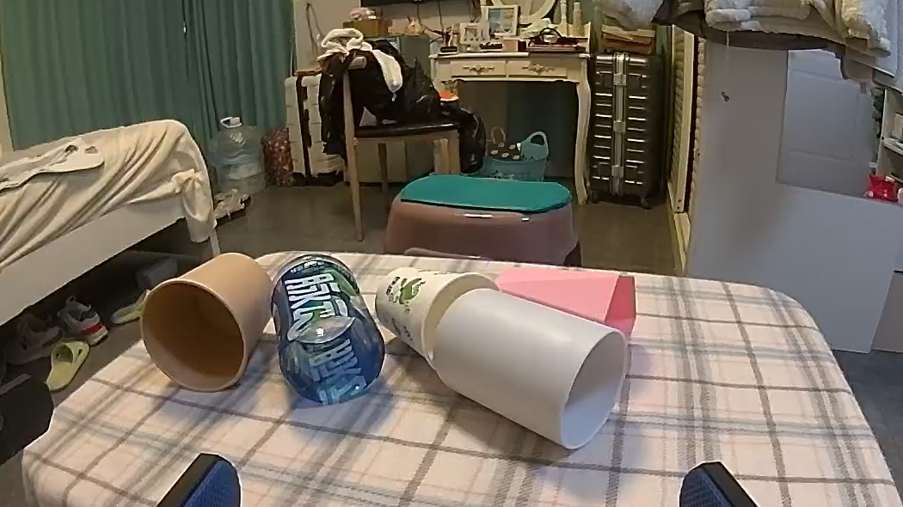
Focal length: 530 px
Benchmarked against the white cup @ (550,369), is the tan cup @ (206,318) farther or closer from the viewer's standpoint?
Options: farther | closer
farther
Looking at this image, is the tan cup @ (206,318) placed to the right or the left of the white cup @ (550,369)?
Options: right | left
left
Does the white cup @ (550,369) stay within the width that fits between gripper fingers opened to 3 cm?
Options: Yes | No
No
